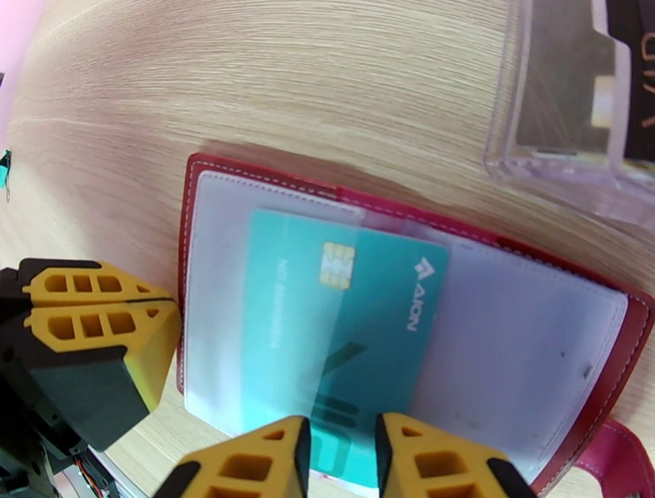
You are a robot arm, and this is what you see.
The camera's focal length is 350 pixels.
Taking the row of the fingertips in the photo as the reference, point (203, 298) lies above it.
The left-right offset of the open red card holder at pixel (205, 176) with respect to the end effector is 4.6 centimetres to the left.
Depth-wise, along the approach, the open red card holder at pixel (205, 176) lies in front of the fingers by 4.8 centimetres.
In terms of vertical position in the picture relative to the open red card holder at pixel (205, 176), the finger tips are further down.
